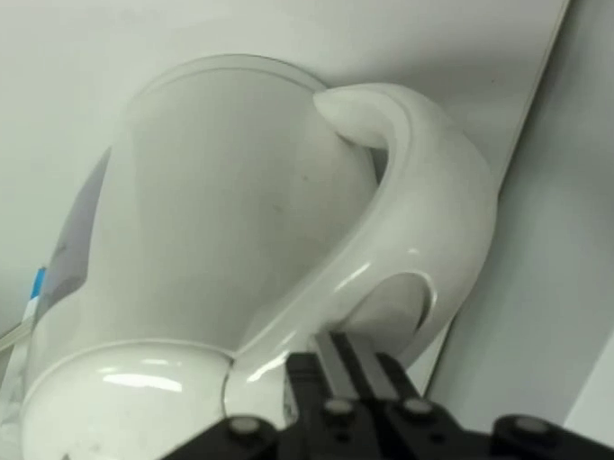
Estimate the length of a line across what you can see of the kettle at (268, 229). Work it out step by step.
Physical span ≈ 14.5 cm
Endpoints: (34, 327), (473, 145)
Span in pixels = √((473 − 34)² + (327 − 145)²) = 475 px
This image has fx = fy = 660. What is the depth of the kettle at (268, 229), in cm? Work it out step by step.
Distance = focal length × physical span / span in pixels = 660 × 14.5 / 475 = 20.1 cm
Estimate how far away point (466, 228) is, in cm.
16.6
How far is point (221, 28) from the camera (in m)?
0.341
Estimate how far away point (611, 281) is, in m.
0.259
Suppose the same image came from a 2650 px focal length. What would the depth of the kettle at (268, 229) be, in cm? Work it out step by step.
Distance = focal length × physical span / span in pixels = 2650 × 14.5 / 475 = 80.9 cm
